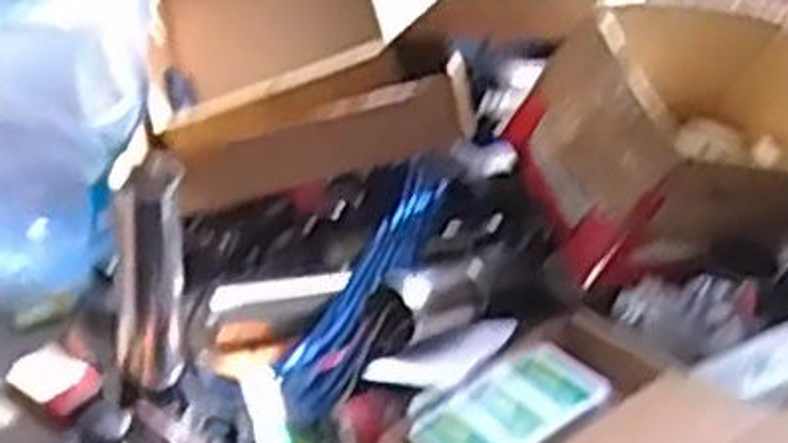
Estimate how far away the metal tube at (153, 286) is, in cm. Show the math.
Edges: (152, 149), (155, 393)
Actual size ≈ 24.4 cm
Size in pixels = √((155 − 152)² + (393 − 149)²) = 244 px
Focal length ≈ 1190 px
Distance from the camera = focal length × actual size / size in pixels = 1190 × 24.4 / 244 = 119.0 cm
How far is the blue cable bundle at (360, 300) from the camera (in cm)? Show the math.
Edges: (450, 180), (289, 419)
Actual size ≈ 31.3 cm
Size in pixels = √((450 − 289)² + (419 − 180)²) = 288 px
Distance from the camera = focal length × actual size / size in pixels = 1190 × 31.3 / 288 = 129.3 cm
